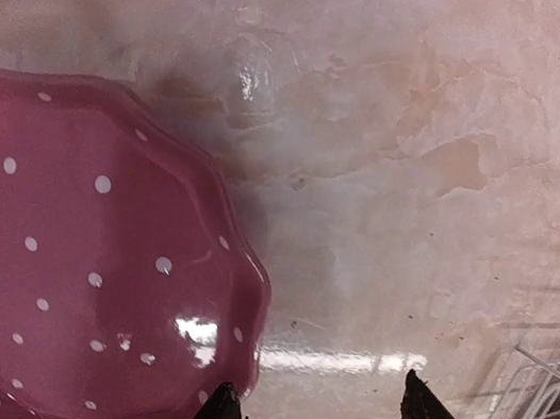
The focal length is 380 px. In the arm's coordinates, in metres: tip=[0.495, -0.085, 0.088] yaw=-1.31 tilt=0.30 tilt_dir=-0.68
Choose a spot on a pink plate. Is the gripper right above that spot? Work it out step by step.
Pink plate: at (121, 289)
Spot straight below the gripper: (275, 275)
Error right in the picture ≈ -0.070 m
Error up in the picture ≈ 0.003 m
Picture right, in the arm's axes = (cos(yaw), sin(yaw)) = (cos(-1.31), sin(-1.31)) = (0.258, -0.966)
Picture up, in the arm's axes = (-sin(yaw), cos(yaw)) = (0.966, 0.258)
Move = error right × picture right + error up × picture up = -0.070 × (0.258, -0.966) + 0.003 × (0.966, 0.258) = (-0.015, 0.068) m
Target = tip + move = (0.495, -0.085) + (-0.015, 0.068) = (0.480, -0.017) m
Length of the move = √((-0.015)² + 0.068²) = 0.070 m
Lined up (within 0.02 m)? 0.070 ≥ 0.02, so no
